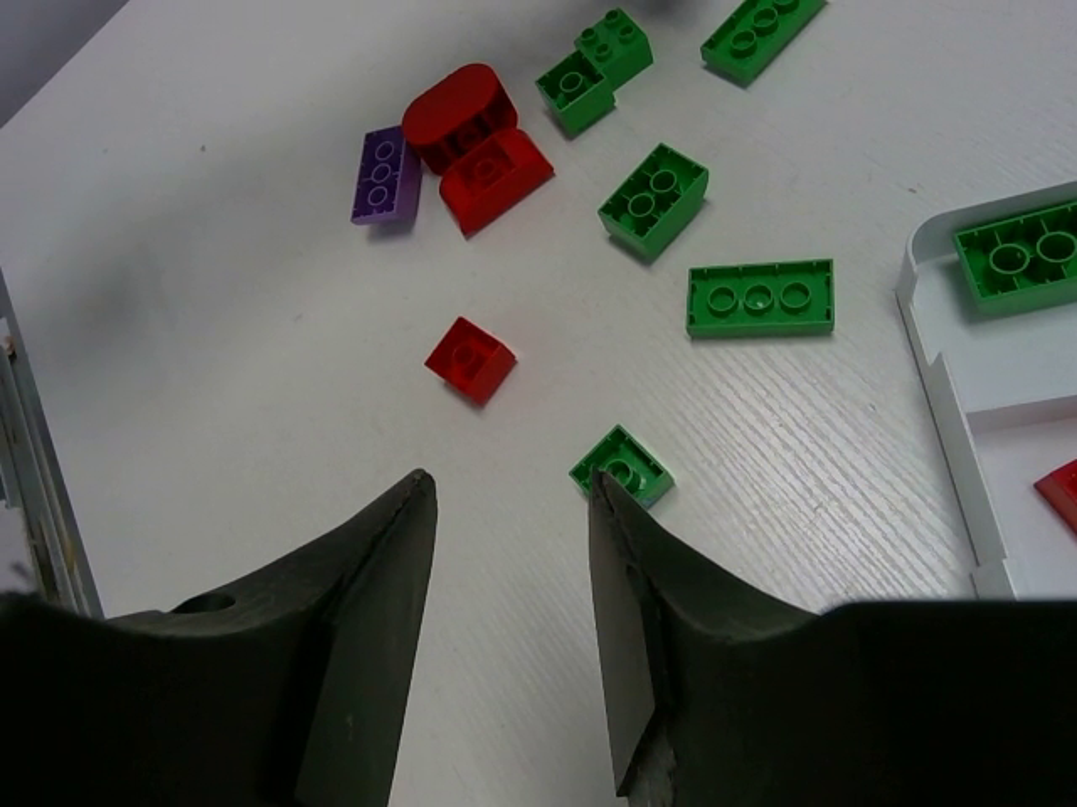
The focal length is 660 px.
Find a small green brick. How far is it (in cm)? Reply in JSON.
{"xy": [657, 202], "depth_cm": 32.7}
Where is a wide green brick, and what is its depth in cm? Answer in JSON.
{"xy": [1018, 259], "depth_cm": 25.7}
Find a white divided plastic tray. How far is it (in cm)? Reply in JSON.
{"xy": [1000, 374], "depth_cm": 26.2}
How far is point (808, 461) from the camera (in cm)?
28.1
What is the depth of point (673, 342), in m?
0.32
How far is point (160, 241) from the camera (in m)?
0.49
